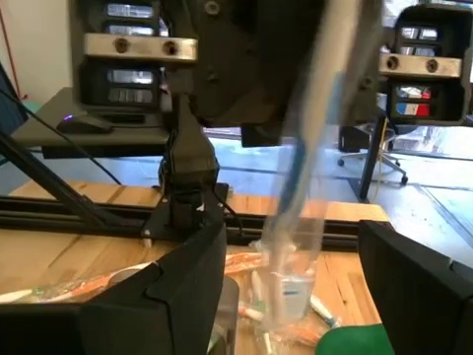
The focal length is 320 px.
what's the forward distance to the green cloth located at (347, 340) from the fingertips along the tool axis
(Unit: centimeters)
17.6
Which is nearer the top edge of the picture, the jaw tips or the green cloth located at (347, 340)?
the jaw tips
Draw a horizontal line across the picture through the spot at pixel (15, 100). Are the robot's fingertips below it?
yes
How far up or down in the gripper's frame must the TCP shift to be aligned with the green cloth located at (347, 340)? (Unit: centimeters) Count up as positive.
-24.4
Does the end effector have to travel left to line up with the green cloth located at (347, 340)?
no
